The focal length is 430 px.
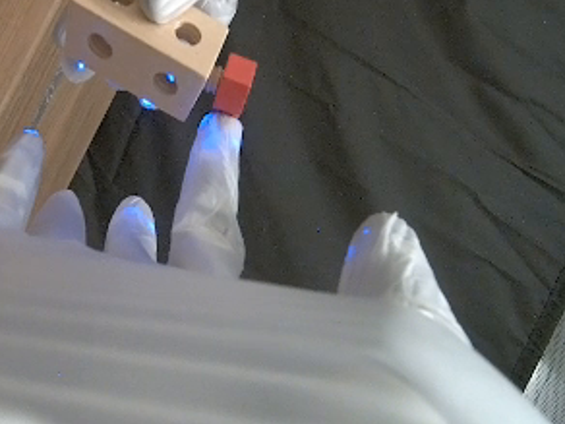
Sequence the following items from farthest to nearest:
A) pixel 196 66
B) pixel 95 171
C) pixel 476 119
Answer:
pixel 476 119
pixel 95 171
pixel 196 66

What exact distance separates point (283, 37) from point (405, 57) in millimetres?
209

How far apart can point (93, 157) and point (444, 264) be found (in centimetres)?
61.2

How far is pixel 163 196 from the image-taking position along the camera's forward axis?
2.291 ft

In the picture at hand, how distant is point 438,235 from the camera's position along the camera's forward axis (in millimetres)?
826

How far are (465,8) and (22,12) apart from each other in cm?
75.0

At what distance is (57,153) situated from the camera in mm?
521

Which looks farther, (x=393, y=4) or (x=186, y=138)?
(x=393, y=4)

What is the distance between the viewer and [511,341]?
86.5 centimetres

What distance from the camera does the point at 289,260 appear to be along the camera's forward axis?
0.758 m

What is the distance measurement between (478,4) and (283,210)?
46.3 centimetres

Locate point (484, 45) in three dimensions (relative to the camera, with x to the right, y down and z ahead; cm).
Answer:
(32.5, -26.5, 84.1)

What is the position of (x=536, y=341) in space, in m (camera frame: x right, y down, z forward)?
(0.401, 0.196, 0.877)

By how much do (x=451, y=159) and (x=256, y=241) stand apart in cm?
35.6

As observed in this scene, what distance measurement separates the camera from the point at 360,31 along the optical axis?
781 millimetres

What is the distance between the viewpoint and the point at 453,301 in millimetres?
838

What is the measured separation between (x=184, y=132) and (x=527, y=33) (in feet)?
1.973

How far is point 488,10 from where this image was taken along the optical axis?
32.96 inches

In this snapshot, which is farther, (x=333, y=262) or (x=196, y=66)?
(x=333, y=262)

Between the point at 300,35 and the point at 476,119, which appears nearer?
the point at 300,35

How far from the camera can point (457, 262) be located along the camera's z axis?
837 millimetres

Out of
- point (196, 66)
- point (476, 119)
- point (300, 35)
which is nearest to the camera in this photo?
point (196, 66)

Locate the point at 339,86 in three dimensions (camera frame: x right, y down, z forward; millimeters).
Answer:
(87, -199, 774)
